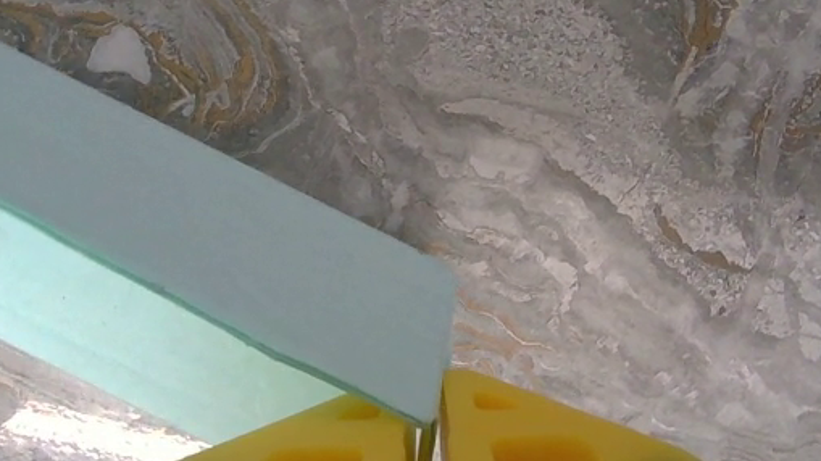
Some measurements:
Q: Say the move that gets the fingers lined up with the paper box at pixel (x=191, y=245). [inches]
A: left by 1.5in; up by 0.6in
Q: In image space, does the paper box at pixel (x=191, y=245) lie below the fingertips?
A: no
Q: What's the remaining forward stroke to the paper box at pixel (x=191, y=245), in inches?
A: about 0.8in
